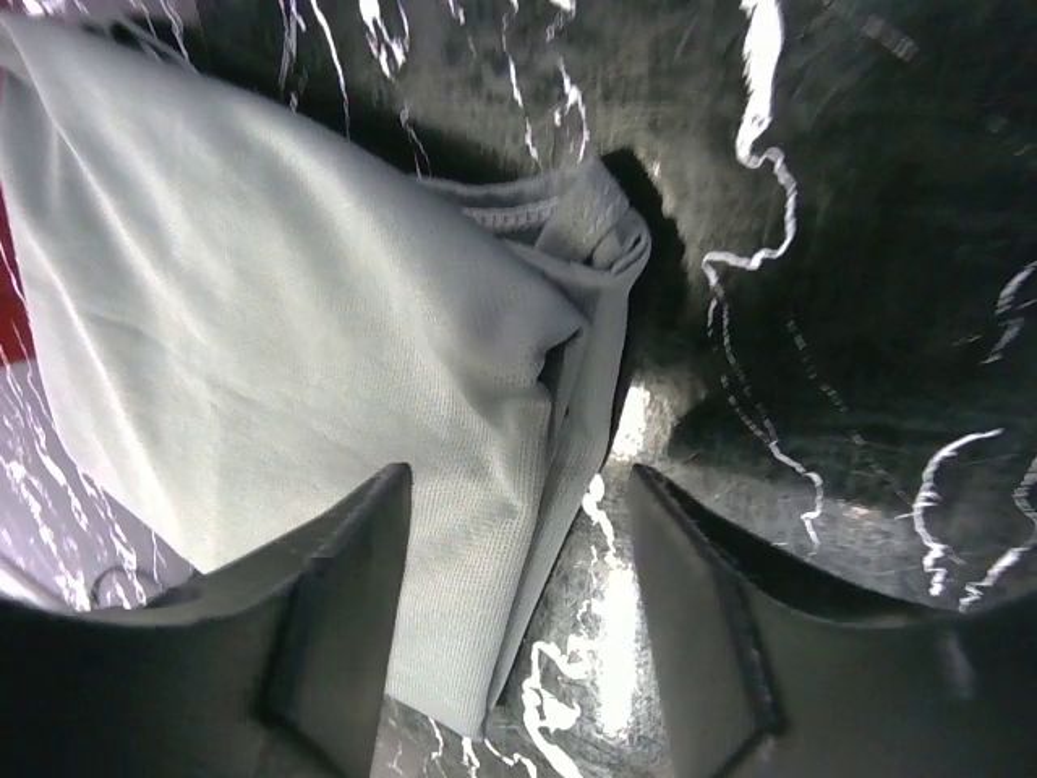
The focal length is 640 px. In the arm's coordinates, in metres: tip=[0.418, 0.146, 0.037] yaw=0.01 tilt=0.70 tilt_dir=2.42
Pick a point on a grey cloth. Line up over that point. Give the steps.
Grey cloth: pixel (271, 316)
Spot straight below the gripper: (529, 469)
Offset right in the picture ≈ -0.085 m
Offset up in the picture ≈ 0.026 m
Picture right, in the arm's axes = (cos(yaw), sin(yaw)) = (cos(0.01), sin(0.01)) = (1.000, 0.010)
Picture up, in the arm's axes = (-sin(yaw), cos(yaw)) = (-0.010, 1.000)
Move = offset right · picture right + offset up · picture up = -0.085 · (1.000, 0.010) + 0.026 · (-0.010, 1.000) = (-0.085, 0.025) m
Target = tip + move = (0.418, 0.146) + (-0.085, 0.025) = (0.333, 0.171) m
Length of the move = √((-0.085)² + 0.025²) = 0.089 m
Already lined up (within 0.02 m)? 0.089 ≥ 0.02, so no
